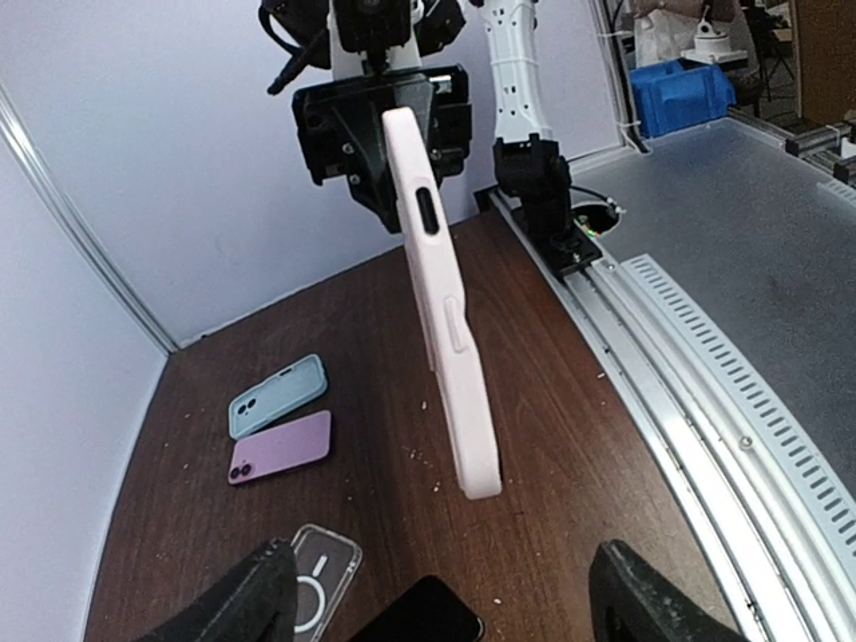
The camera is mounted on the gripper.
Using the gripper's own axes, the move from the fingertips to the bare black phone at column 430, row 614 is 0.4 inches left, 9.2 inches down and 4.8 inches forward.
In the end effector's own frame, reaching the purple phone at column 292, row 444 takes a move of 6.9 inches left, 9.1 inches down and 13.0 inches forward.
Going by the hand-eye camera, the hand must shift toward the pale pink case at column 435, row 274 up.
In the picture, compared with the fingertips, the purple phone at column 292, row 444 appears higher.
